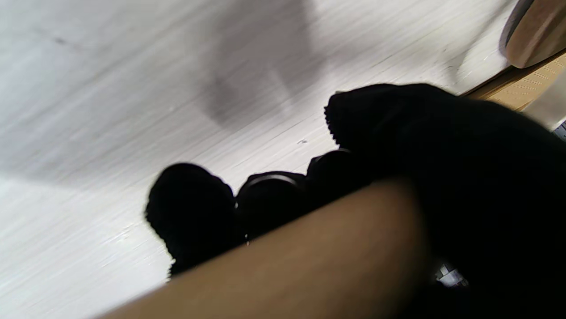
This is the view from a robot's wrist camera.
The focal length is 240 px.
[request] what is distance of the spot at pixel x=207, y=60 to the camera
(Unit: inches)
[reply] 3.4in
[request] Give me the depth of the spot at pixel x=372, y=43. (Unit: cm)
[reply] 11.5cm
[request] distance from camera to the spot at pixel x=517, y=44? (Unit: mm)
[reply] 146mm
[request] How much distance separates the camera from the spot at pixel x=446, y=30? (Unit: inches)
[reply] 5.1in
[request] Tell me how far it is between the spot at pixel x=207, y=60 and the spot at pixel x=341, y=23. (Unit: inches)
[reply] 2.2in
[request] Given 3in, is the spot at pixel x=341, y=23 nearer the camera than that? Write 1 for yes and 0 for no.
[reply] 0
